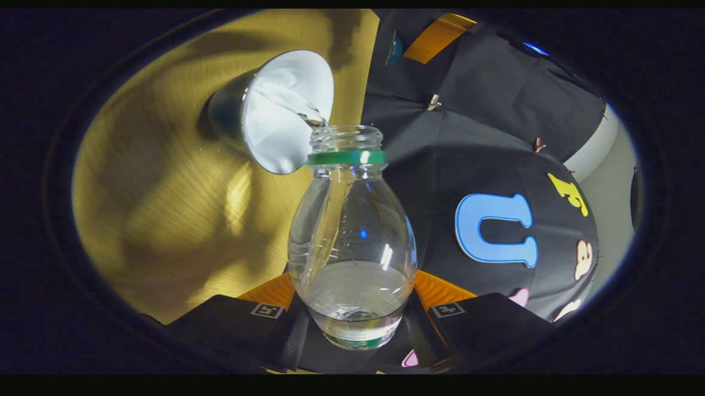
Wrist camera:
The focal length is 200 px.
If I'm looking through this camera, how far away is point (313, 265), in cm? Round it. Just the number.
8
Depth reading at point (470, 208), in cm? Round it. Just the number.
48
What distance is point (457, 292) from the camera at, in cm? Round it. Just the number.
8
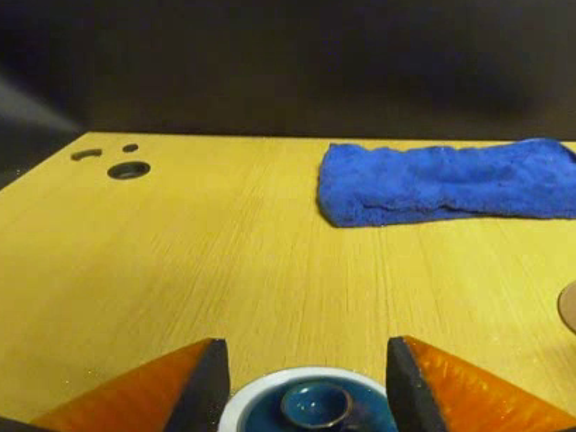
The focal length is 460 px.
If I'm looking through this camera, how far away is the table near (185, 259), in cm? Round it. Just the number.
38
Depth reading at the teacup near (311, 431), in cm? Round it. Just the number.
17
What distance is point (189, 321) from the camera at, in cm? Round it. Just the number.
30
